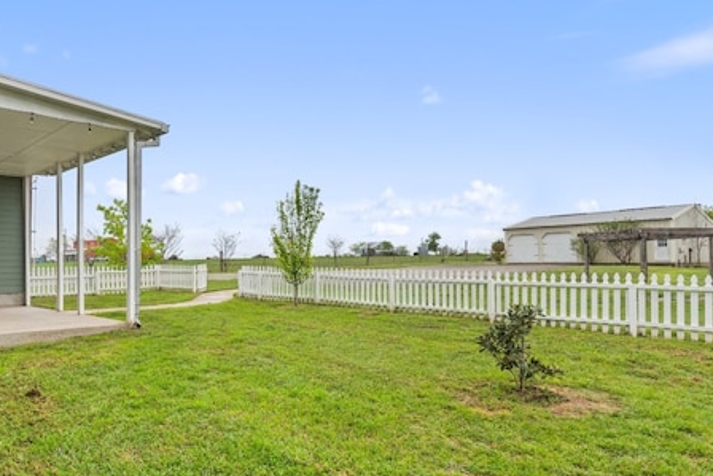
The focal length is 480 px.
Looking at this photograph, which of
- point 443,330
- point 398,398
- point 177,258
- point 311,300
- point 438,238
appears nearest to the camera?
point 398,398

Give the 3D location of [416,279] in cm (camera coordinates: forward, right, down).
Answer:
(1099, 128, 96)

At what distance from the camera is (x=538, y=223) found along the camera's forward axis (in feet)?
111

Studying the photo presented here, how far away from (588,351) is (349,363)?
3.37m

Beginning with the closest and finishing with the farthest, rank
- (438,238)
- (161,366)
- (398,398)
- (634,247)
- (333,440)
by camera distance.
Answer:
1. (333,440)
2. (398,398)
3. (161,366)
4. (634,247)
5. (438,238)

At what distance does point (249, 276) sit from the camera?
48.1ft

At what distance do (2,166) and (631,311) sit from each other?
12.7 meters

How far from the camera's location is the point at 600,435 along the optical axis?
370 centimetres

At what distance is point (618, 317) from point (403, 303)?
4.24 metres

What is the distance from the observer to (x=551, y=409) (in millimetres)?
4267

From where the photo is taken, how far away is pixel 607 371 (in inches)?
225

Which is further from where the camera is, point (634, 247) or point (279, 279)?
point (634, 247)

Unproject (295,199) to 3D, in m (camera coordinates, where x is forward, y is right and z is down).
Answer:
(12.36, -1.62, -0.95)

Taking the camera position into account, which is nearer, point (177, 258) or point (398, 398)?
point (398, 398)

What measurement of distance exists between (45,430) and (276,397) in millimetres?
1912

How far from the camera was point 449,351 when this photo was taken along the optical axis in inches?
263

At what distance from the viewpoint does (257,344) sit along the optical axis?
686cm

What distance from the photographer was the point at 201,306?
39.4ft

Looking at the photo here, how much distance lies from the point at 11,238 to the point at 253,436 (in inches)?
425

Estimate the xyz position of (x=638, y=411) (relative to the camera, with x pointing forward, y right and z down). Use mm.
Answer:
(4267, 2334, 1469)

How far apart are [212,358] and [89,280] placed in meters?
12.4

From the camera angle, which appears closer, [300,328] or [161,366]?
[161,366]

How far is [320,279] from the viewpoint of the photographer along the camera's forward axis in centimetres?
1283
